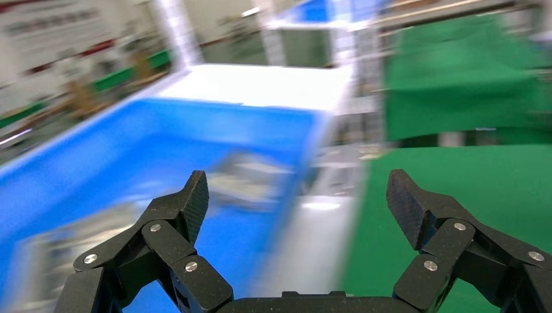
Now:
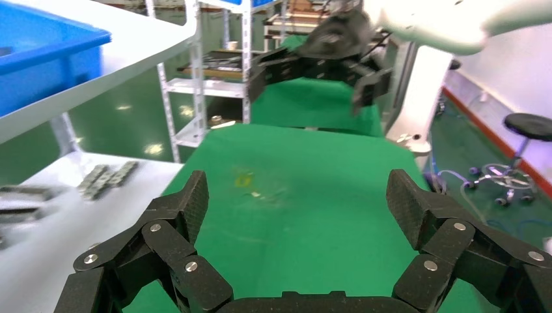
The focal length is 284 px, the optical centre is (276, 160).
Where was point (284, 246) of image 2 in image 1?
out of view
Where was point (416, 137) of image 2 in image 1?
out of view
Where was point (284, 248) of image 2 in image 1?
out of view
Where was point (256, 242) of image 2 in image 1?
out of view
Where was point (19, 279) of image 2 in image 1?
out of view
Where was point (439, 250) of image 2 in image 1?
on the gripper
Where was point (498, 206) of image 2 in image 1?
out of view
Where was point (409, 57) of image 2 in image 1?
out of view
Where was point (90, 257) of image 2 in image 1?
on the gripper
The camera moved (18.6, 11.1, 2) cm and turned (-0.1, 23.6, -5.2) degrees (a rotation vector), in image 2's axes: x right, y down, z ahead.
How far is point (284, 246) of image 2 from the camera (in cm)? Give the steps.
Match in image 1: out of view, so can't triangulate
Estimated depth ~ 49.7 cm
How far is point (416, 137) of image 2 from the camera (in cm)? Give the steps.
Match in image 1: out of view, so can't triangulate
Estimated depth ~ 175.8 cm
